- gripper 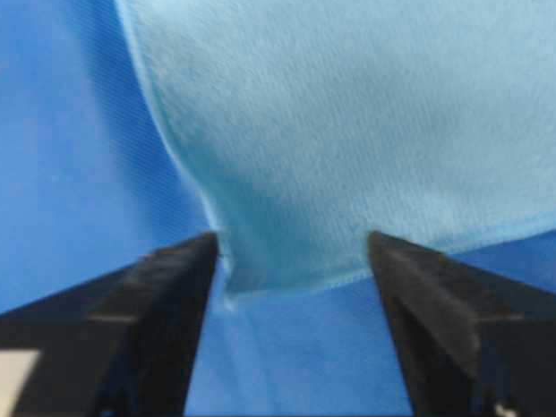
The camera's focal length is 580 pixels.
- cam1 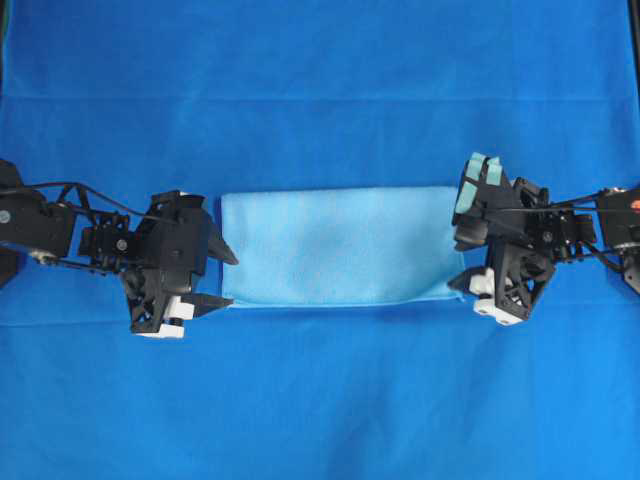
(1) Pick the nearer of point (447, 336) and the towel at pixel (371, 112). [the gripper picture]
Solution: I'd say point (447, 336).
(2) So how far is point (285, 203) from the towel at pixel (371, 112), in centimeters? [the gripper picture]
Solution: Somewhere around 4.3 cm.
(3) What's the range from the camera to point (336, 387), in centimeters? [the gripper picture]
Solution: It's roughly 21.2 cm from the lens.
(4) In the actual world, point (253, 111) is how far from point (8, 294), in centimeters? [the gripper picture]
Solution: It comes to 12.6 cm.
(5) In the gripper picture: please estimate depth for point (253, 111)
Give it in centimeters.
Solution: 20.1 cm.
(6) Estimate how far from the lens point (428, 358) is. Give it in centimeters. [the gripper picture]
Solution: Looks like 12.2 cm.
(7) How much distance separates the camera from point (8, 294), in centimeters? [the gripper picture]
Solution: Roughly 23.4 cm.
